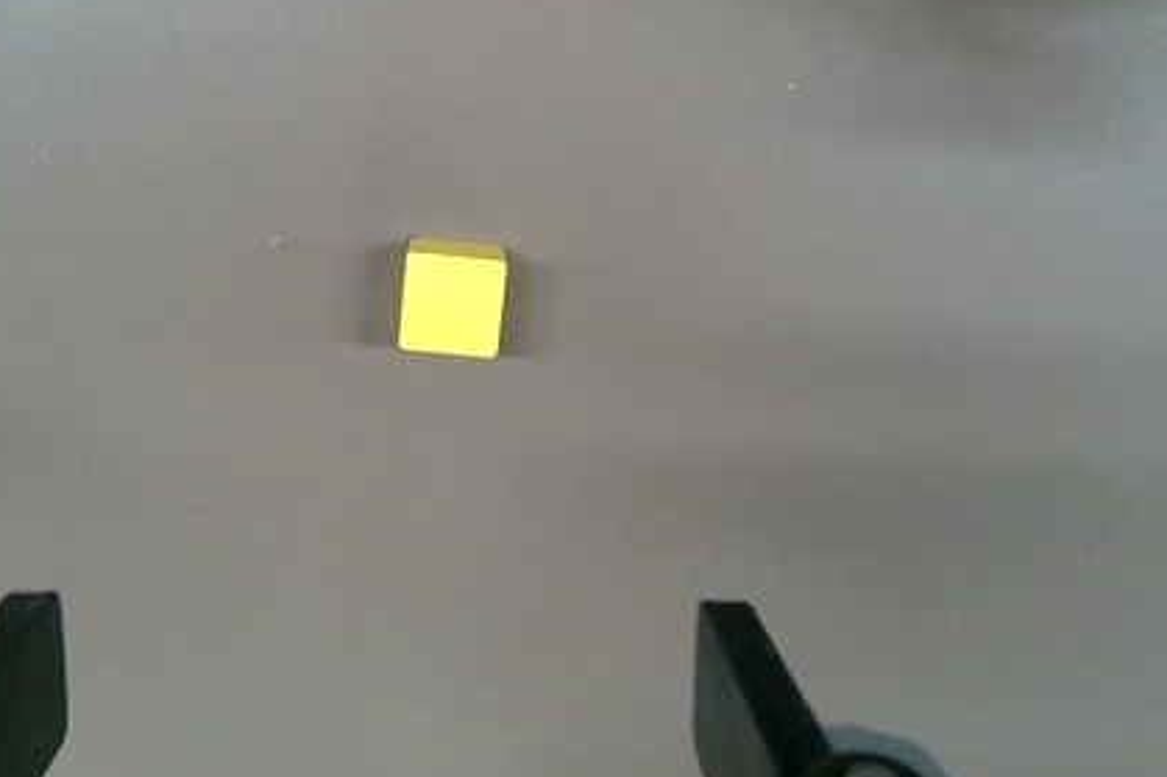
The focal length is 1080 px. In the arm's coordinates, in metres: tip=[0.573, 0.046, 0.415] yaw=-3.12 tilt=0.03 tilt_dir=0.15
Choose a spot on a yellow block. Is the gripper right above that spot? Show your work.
Yellow block: pixel (455, 299)
Going straight down, the gripper lands at: (451, 266)
Gap right in the image ≈ 0.002 m
Gap up in the image ≈ -0.017 m
Image right, in the arm's axes = (cos(yaw), sin(yaw)) = (cos(-3.12), sin(-3.12)) = (-1.000, -0.022)
Image up, in the arm's axes = (-sin(yaw), cos(yaw)) = (0.022, -1.000)
Move = gap right · image right + gap up · image up = 0.002 · (-1.000, -0.022) + (-0.017) · (0.022, -1.000) = (-0.002, 0.017) m
New position = tip + move = (0.573, 0.046) + (-0.002, 0.017) = (0.571, 0.063) m
Length of the move = √((-0.002)² + 0.017²) = 0.017 m
Lined up (within 0.02 m)? 0.017 < 0.02, so yes
